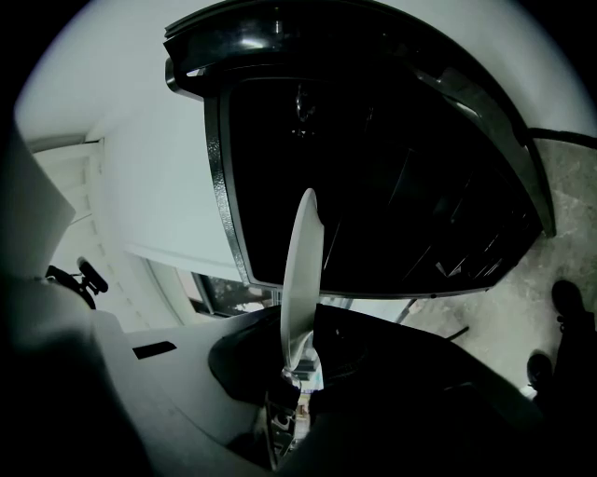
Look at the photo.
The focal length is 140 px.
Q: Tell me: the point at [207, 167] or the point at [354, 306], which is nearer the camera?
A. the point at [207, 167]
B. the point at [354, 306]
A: A
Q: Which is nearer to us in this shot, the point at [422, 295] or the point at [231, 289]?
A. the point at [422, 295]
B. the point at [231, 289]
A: A
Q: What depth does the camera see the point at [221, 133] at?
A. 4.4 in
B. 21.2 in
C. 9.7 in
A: A
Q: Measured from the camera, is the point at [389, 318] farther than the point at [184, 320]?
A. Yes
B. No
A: B
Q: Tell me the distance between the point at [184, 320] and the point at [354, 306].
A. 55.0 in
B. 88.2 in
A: B
